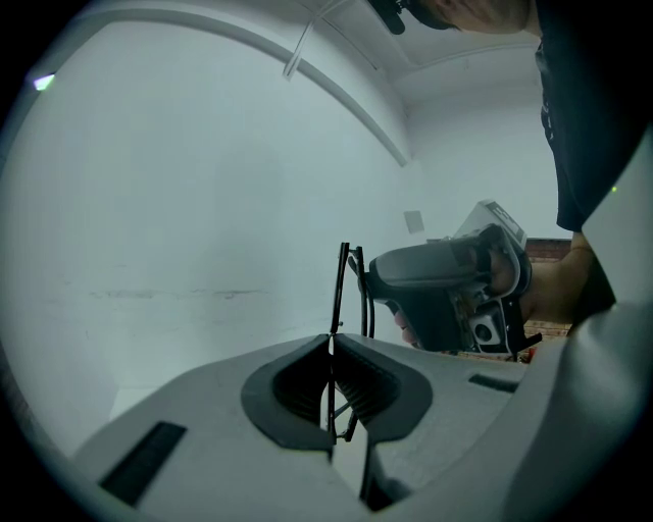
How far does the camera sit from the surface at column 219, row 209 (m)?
Around 0.37 m
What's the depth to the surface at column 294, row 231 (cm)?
Around 55 cm
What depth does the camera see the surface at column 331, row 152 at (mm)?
Around 654 mm
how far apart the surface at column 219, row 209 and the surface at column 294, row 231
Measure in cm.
Around 26 cm
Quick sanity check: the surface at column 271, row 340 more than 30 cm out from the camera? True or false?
True
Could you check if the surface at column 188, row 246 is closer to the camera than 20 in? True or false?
True
